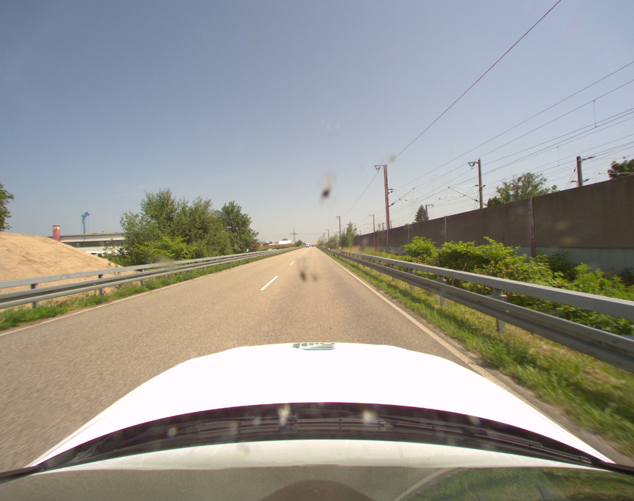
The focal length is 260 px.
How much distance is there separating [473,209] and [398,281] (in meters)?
9.30

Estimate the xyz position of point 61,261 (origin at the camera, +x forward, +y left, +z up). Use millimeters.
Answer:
(10659, 10749, -446)

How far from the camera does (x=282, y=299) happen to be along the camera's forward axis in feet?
24.8

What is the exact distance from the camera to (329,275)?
43.4 ft

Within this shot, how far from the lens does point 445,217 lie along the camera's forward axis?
771 inches

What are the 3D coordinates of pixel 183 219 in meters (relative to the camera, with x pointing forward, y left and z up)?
(20.42, 10.65, 2.41)

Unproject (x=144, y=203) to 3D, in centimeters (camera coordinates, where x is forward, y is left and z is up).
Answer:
(2066, 1404, 376)

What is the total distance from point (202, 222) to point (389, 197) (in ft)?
75.3

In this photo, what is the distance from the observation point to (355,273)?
14.0 metres

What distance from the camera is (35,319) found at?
18.2ft

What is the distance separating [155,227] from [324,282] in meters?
16.5

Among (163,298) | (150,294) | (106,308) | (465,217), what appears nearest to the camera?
(106,308)

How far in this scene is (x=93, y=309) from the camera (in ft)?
21.8

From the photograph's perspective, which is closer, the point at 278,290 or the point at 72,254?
the point at 278,290

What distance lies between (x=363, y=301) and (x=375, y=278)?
431cm

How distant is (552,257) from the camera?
10.5 m

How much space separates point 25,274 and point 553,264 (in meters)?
18.6

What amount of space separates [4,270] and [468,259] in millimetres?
16178

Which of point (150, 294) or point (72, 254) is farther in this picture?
point (72, 254)

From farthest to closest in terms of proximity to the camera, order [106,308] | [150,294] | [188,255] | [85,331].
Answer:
[188,255], [150,294], [106,308], [85,331]

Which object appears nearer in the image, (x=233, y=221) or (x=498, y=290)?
(x=498, y=290)

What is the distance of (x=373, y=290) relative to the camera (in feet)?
28.5

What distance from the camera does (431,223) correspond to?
22.0 m
